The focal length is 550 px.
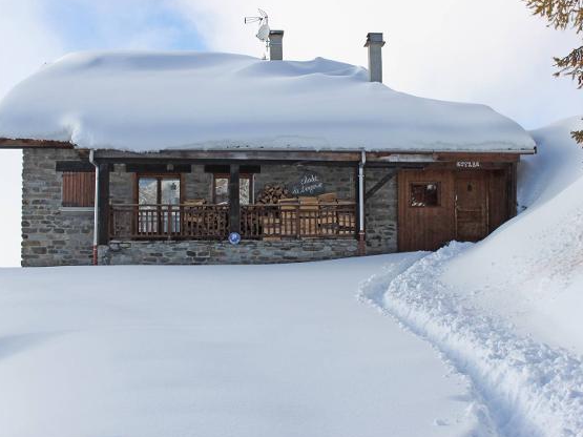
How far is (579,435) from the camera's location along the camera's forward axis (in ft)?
11.7

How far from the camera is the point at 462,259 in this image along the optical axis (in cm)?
1016

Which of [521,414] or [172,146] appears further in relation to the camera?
[172,146]

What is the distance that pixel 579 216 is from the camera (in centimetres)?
894

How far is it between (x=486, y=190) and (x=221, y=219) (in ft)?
23.2

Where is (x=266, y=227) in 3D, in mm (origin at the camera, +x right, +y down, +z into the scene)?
(-594, 210, 12904)

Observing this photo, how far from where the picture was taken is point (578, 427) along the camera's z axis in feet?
12.0

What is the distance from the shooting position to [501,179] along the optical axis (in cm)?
1447

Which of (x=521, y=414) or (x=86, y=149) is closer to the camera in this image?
(x=521, y=414)

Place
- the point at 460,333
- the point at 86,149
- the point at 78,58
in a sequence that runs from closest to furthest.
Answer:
the point at 460,333, the point at 86,149, the point at 78,58

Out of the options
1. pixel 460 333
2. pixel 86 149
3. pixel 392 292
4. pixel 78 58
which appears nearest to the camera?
pixel 460 333

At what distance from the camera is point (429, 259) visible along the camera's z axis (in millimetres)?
11040

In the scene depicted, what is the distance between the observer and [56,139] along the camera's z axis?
1234cm

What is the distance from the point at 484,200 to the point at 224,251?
280 inches

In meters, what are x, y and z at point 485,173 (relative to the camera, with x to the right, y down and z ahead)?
(5.15, -1.18, 14.65)

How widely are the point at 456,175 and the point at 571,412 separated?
11.3m

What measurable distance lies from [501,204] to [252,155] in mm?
6813

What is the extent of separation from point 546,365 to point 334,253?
8127mm

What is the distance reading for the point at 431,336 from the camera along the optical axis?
6035 millimetres

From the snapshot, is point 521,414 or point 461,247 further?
point 461,247

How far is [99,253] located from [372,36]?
10946 millimetres

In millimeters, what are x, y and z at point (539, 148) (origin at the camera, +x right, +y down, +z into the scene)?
(6868, -1935, 15348)

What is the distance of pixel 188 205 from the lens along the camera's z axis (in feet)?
41.8
